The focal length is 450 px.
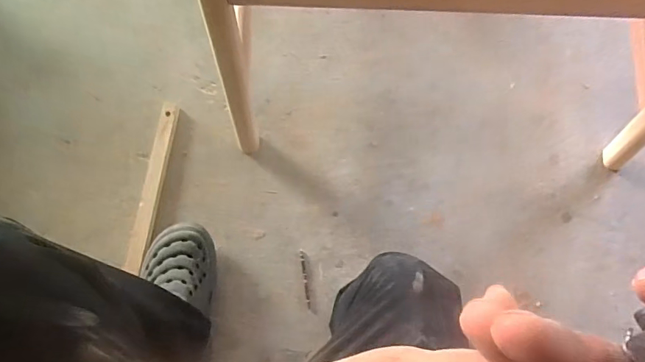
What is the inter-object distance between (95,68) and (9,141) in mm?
187

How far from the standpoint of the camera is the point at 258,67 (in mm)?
812

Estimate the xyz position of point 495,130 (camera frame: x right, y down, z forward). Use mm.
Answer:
(301, -88, 783)

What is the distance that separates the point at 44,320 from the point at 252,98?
0.55 m

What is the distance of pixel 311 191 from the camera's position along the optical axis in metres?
0.77

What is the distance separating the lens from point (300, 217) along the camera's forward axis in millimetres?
767

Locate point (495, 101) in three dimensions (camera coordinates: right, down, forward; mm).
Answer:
(306, -140, 795)

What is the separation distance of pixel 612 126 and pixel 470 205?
286 mm

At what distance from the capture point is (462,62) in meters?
0.81

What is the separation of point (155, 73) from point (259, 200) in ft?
0.99

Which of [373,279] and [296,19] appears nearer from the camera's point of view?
[373,279]

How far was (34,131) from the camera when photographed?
29.69 inches

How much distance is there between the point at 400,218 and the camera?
0.76m

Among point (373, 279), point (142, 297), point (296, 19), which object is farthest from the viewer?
point (296, 19)

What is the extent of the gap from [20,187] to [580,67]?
99.3cm

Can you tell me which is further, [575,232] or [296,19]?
[296,19]

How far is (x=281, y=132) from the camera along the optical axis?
798 mm

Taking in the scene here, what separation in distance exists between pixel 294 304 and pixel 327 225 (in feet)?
0.46

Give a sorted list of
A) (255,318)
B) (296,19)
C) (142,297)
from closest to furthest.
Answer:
(142,297), (255,318), (296,19)

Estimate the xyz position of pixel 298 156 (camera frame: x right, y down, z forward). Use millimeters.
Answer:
(-42, -43, 789)

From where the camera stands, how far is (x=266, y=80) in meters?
0.81

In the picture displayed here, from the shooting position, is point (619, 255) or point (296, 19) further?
point (296, 19)

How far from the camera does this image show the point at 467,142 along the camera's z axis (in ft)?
2.56
